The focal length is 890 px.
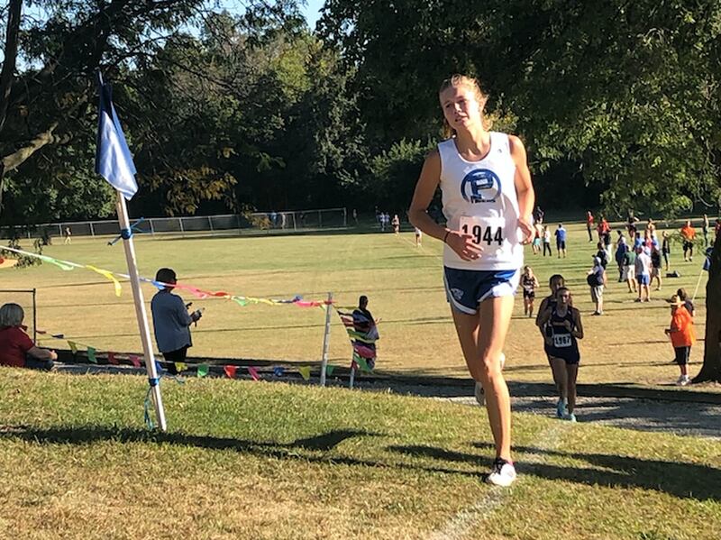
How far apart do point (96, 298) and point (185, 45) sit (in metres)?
20.9

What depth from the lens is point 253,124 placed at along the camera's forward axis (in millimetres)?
18547

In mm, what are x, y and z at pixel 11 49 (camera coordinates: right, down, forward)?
(-5394, -3410, 13727)

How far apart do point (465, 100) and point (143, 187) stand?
15452mm

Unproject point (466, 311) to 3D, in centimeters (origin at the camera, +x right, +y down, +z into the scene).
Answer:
(57, 22, 475)

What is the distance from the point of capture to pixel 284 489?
446cm

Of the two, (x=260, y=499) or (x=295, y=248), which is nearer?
(x=260, y=499)

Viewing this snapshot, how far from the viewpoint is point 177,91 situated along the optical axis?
1647 centimetres

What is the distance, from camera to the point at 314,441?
5523 mm

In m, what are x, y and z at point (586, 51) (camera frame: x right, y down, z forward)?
(3.33, -3.22, 13.10)

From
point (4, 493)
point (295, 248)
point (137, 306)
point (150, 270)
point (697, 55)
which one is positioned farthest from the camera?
point (295, 248)

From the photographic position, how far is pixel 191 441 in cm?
537

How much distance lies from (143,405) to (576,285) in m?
26.5

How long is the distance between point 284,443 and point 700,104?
11.6 m

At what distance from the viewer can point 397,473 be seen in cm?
480

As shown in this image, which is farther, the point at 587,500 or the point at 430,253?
the point at 430,253

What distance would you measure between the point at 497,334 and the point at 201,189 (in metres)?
13.6

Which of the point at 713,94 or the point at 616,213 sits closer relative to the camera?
the point at 713,94

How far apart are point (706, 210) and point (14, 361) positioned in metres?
57.2

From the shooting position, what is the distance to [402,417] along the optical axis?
6520 millimetres

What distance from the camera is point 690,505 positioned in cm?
462

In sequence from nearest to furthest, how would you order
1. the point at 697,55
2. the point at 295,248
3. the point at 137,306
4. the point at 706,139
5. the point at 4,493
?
the point at 4,493, the point at 137,306, the point at 697,55, the point at 706,139, the point at 295,248

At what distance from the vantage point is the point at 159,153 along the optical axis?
1666cm
